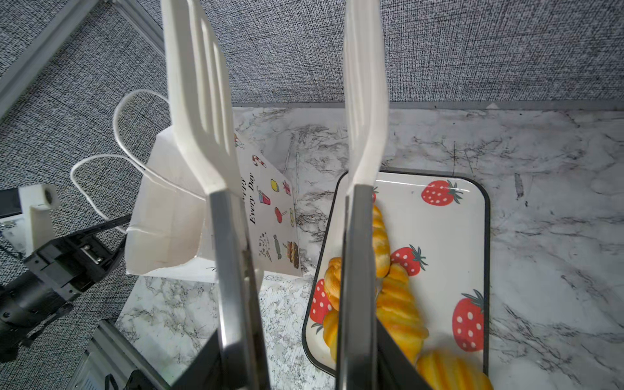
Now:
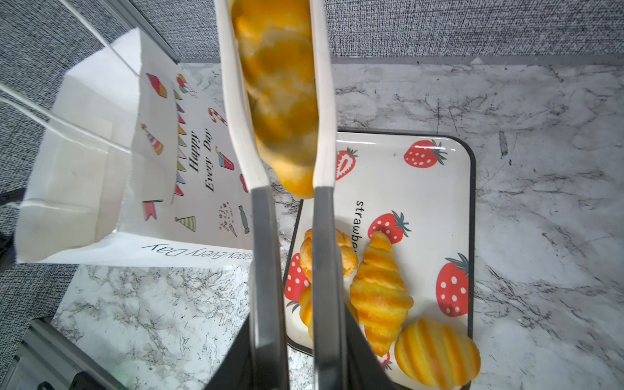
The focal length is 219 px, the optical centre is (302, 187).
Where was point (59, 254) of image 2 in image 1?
[155, 270]
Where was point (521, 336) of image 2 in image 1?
[541, 378]
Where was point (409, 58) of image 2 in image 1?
[427, 103]
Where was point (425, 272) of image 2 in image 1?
[441, 305]
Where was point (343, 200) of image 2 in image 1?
hidden
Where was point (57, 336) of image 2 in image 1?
[119, 336]
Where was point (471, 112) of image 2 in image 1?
[486, 155]
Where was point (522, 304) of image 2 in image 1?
[541, 345]
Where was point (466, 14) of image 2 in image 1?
[478, 67]
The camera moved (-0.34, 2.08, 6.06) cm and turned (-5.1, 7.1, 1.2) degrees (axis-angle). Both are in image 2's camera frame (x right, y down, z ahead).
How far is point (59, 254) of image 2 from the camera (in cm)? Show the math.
Same point in image 1: (155, 270)
Lens distortion: small
Corrected for the turn = (155, 270) rotated by (5.1, -7.1, -1.2) degrees = (119, 259)
Disparity in x = 119 - 59 = 60 px
Pixels from centre = 119 - 302 = -183 px
Depth = (focal length * move right - pixels from centre * move ahead) / disparity = (219 * (-0.34) - (-183) * 6.06) / 60 = (-74.46 - (-1108.98)) / 60 = 1034.52 / 60 = 17.2 cm
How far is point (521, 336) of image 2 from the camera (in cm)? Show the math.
Same point in image 1: (541, 378)
Lens distortion: small, but non-square pixels can throw off triangulation
Depth by eye: about 27.6 cm
